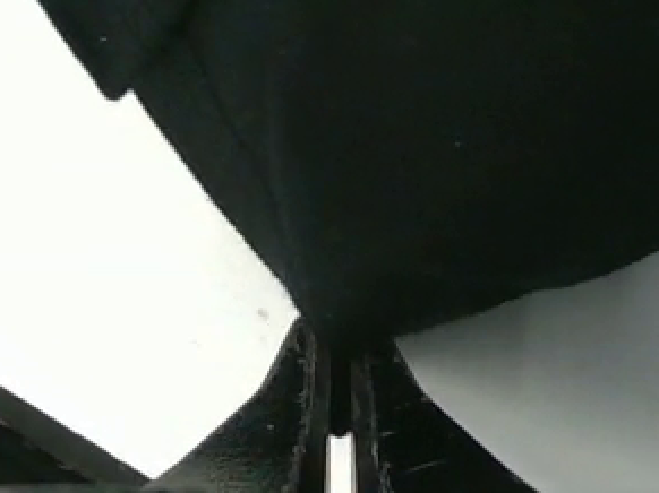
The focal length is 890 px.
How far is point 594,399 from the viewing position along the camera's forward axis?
129 millimetres

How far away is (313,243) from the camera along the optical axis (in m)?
0.138

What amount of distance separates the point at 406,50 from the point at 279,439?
0.059 m

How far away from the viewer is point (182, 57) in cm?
15.6

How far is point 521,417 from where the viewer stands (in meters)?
0.138

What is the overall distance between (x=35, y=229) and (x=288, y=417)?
0.137 m

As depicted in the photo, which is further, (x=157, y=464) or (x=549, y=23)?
(x=157, y=464)

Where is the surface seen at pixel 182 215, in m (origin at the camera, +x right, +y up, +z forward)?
(-0.029, 0.006, 0.178)

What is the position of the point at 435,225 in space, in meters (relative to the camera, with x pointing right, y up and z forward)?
(0.015, 0.003, 0.125)

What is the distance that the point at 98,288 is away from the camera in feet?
0.677

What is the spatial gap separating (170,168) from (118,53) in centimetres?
2.5

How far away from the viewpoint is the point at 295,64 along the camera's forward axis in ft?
0.447

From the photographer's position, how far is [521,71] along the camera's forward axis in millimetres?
112

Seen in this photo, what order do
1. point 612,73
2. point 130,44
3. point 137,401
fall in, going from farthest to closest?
point 137,401 → point 130,44 → point 612,73

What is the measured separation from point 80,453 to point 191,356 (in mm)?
89

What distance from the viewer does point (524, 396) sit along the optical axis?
137 millimetres

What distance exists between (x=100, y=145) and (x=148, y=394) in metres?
0.059

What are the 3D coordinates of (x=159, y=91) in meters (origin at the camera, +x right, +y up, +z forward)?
(-0.031, 0.028, 0.162)

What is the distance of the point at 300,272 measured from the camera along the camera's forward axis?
14.1cm

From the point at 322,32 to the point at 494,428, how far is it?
0.223 ft

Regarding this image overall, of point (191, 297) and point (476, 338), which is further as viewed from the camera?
point (191, 297)

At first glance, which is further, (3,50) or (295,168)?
(3,50)

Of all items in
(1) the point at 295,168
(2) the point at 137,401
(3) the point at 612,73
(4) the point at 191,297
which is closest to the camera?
(3) the point at 612,73
